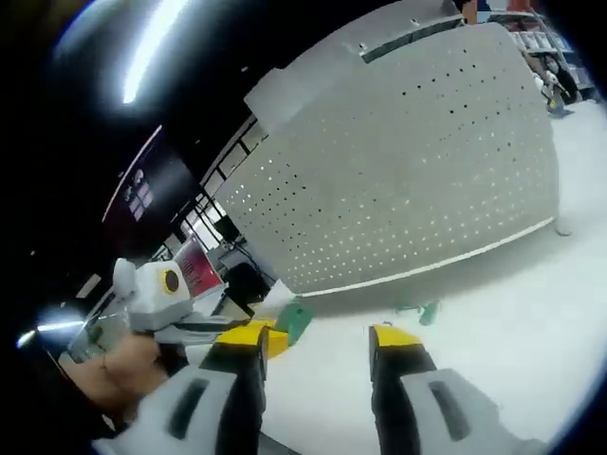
Measured from the camera, the farther of the point at x=283, y=157 and the point at x=173, y=185 is the point at x=173, y=185.
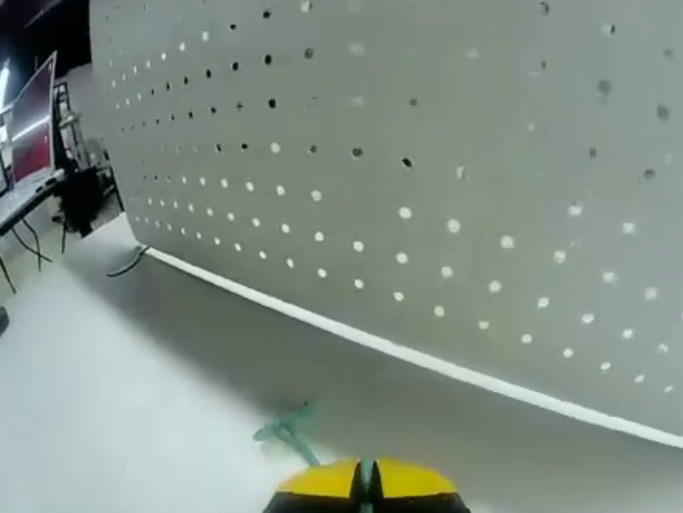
Measured from the camera, the farther of the point at x=493, y=512 and the point at x=256, y=422 is the point at x=256, y=422.
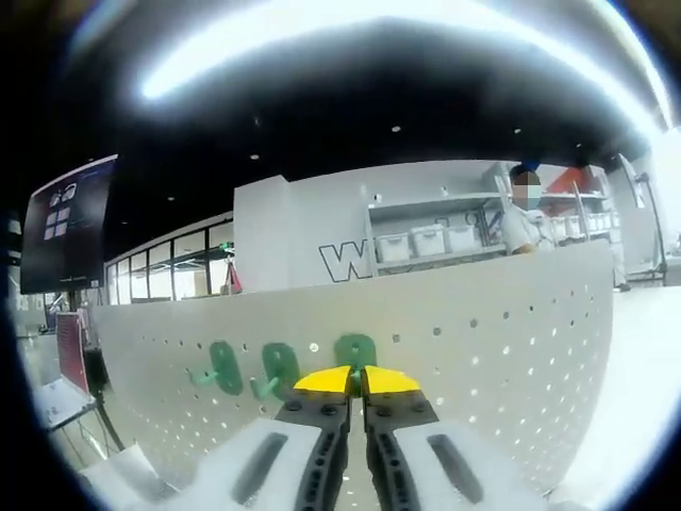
Measured from the camera, the farther of the point at x=365, y=87 and the point at x=379, y=315 is the point at x=365, y=87.
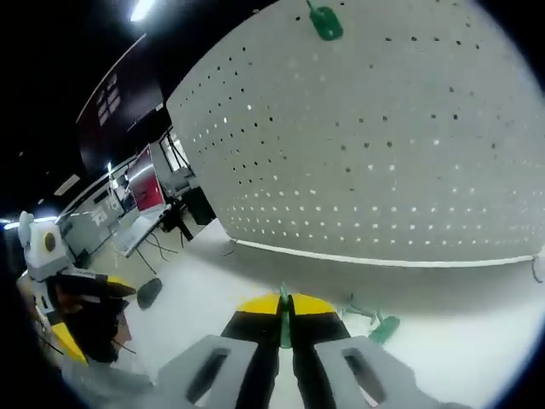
Measured from the camera, the farther of the point at x=283, y=118 and the point at x=164, y=328 is the point at x=164, y=328.
